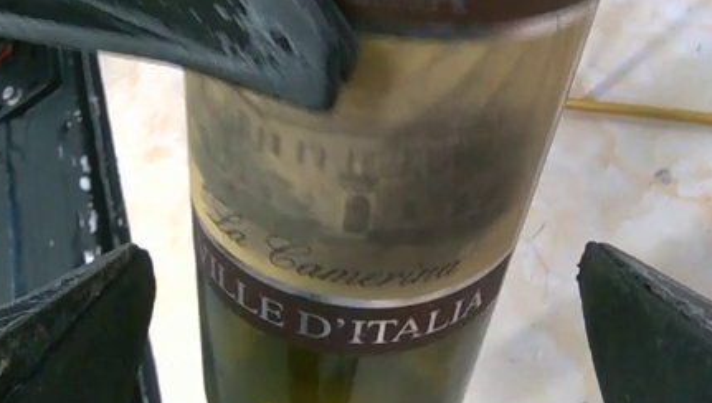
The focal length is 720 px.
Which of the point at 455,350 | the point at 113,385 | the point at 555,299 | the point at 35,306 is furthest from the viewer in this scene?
the point at 555,299

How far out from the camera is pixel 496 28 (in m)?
0.10

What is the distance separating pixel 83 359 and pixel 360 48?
6.5 cm

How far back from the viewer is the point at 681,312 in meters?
0.10

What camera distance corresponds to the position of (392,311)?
13.3cm

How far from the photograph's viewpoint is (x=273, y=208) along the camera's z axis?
0.12m

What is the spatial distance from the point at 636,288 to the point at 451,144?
4.0 cm

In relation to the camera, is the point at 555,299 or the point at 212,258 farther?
the point at 555,299

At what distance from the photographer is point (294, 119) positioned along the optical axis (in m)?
0.11

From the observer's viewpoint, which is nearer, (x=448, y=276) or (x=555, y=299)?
(x=448, y=276)

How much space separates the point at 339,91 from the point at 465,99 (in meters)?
0.02

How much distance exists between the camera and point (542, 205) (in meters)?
0.32

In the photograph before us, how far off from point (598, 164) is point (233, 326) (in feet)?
0.71

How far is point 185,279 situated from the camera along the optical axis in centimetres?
39.8

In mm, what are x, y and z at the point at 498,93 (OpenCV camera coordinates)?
(21, -16, 106)

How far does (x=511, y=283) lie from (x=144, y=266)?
20.1 centimetres

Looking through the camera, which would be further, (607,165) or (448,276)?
(607,165)

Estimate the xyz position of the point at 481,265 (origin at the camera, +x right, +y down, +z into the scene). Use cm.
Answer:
(2.4, 1.2, 13.4)

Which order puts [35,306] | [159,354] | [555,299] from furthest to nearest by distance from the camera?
[159,354], [555,299], [35,306]

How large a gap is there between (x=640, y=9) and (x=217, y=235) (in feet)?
0.91

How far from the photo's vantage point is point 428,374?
0.493ft

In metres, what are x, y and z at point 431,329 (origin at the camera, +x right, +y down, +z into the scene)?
(0.015, 0.025, 0.140)

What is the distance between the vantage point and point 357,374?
0.14 meters
